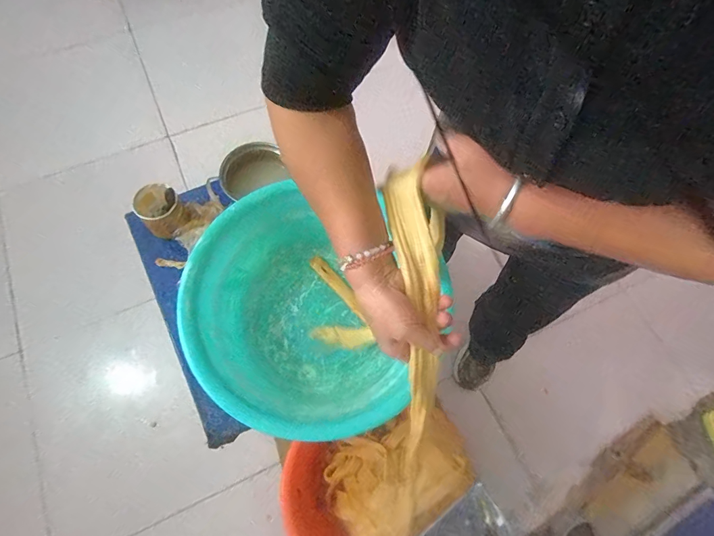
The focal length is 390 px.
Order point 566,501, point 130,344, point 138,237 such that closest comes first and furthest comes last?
point 138,237, point 566,501, point 130,344

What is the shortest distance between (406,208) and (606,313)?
46.24 inches

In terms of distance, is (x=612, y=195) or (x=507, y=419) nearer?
(x=612, y=195)

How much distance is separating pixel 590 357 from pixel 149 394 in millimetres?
1326

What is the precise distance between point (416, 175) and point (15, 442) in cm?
150.9

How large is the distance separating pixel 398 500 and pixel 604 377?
0.774 meters

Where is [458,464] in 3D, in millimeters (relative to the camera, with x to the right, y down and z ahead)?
(214, 416, 820)

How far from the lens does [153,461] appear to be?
103.0 cm

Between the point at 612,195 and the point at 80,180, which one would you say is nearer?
the point at 612,195

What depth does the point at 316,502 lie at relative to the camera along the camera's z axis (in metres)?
0.889

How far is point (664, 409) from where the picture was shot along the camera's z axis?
112.6 centimetres

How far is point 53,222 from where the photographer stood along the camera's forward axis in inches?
55.93

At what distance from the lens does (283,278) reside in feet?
2.561

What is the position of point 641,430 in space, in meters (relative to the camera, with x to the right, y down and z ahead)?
(0.811, 0.464, 1.105)

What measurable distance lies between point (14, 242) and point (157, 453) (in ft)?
2.612

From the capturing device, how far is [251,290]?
75.1 cm

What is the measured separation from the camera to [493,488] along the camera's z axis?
1.071 m

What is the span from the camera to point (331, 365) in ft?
2.378

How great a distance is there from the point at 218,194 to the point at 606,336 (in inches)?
48.37

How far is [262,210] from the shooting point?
683mm

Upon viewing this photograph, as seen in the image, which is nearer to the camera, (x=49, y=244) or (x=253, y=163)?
(x=253, y=163)

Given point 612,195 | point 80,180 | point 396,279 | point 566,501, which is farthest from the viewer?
point 80,180

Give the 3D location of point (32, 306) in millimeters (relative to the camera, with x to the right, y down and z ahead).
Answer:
(-1002, 118, 1196)
